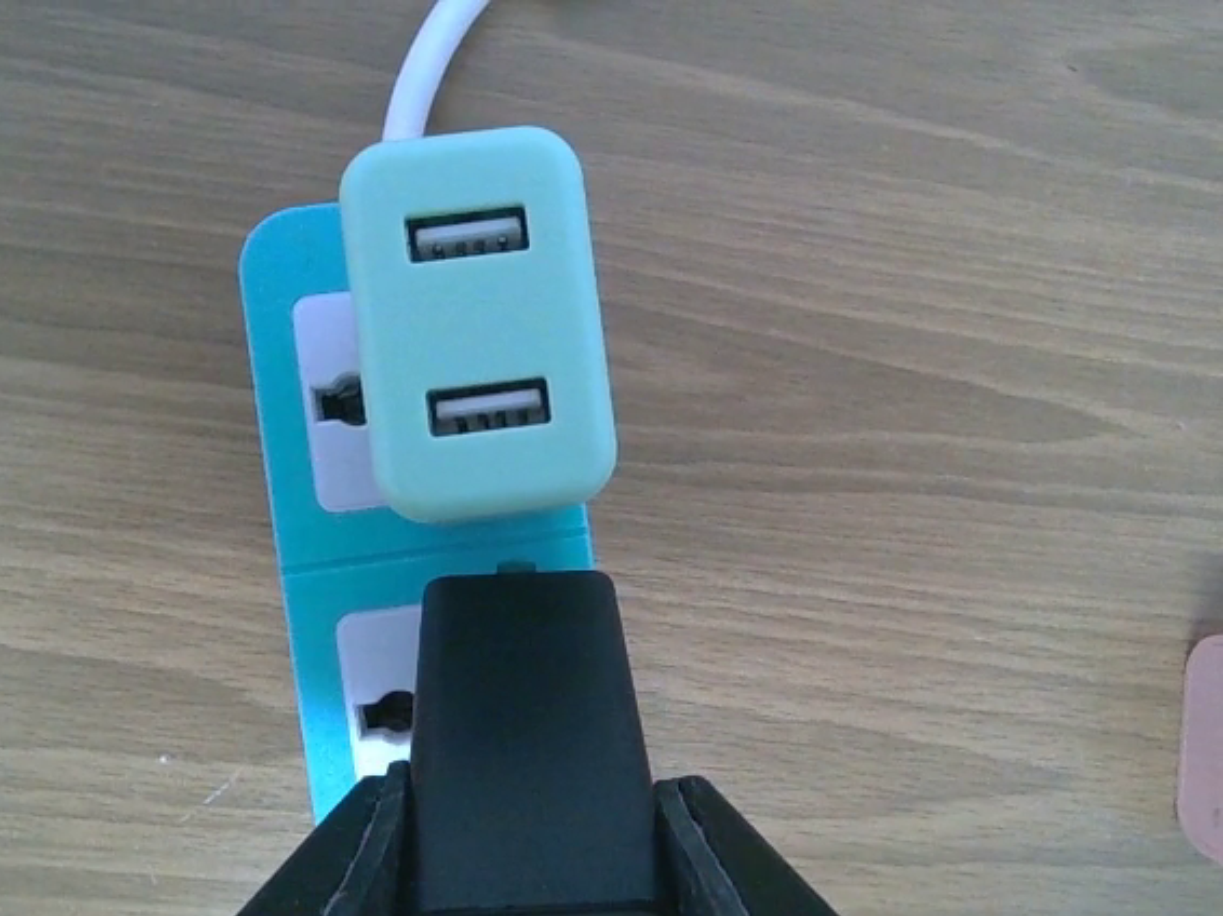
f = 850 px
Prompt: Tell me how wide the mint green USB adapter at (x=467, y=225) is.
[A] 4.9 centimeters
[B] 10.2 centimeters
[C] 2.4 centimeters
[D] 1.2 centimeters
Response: [C]

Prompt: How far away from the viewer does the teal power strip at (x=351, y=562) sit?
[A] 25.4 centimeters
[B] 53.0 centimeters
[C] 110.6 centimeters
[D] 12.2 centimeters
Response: [D]

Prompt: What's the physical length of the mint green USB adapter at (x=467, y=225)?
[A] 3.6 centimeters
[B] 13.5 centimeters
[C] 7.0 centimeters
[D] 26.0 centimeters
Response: [A]

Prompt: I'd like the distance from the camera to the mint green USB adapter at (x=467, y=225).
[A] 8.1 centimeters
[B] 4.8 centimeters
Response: [A]

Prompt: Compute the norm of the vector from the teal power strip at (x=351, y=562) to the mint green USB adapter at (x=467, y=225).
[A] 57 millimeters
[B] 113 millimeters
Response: [A]

